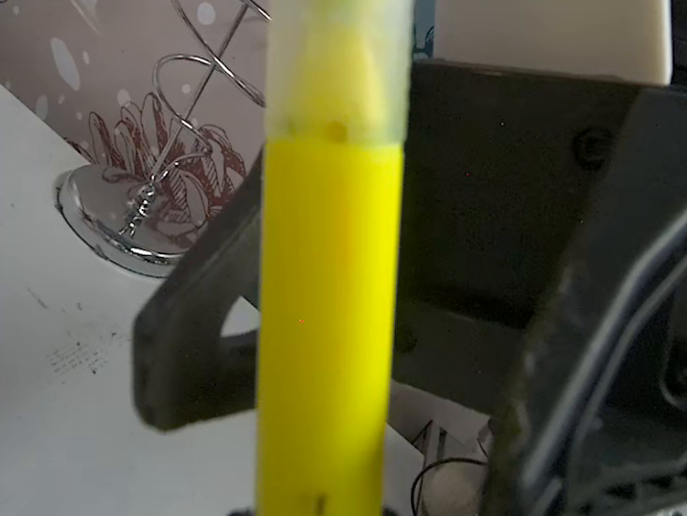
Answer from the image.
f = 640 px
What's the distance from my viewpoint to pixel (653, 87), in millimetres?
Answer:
114 mm
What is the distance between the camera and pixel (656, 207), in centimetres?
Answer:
9.1 cm
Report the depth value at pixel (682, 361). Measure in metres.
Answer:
0.119 m
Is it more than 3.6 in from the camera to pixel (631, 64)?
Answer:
yes
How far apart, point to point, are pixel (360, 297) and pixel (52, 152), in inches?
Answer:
26.6 in
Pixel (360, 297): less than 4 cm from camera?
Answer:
no
